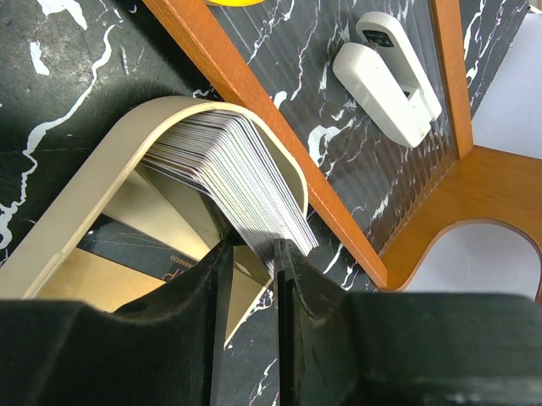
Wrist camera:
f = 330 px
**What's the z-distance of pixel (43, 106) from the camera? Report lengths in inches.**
5 inches

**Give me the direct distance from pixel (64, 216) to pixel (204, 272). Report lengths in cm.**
6 centimetres

